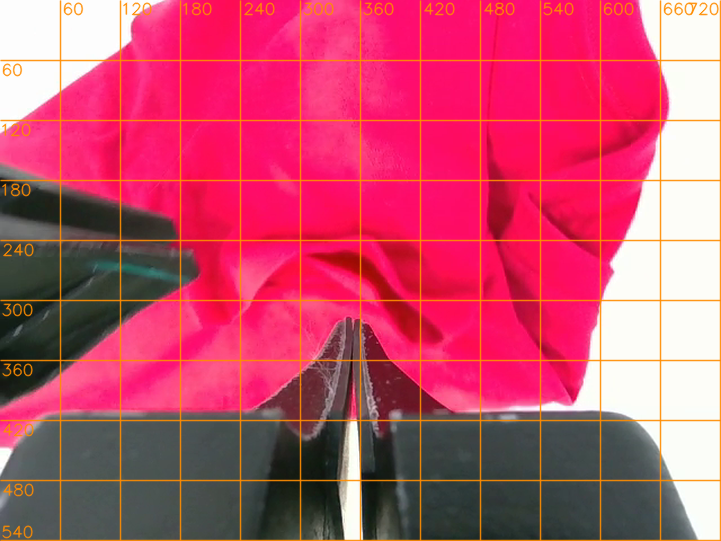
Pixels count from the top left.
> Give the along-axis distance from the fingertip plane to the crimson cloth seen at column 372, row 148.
7.4cm.
